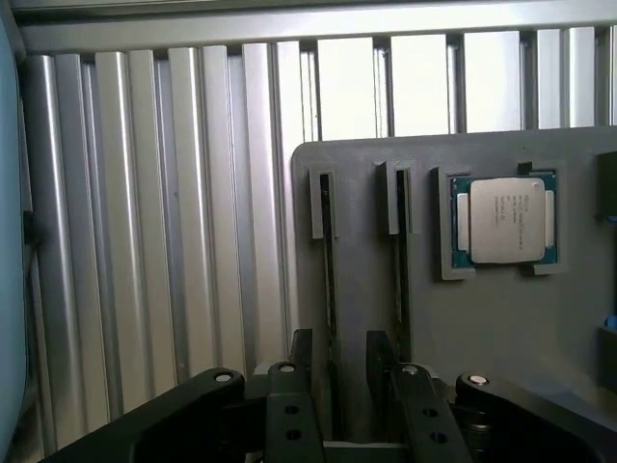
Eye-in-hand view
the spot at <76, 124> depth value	21.1 cm
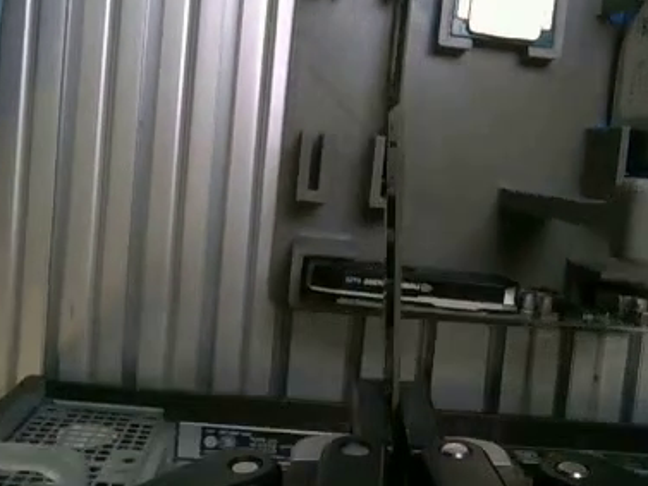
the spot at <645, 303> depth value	30.2 cm
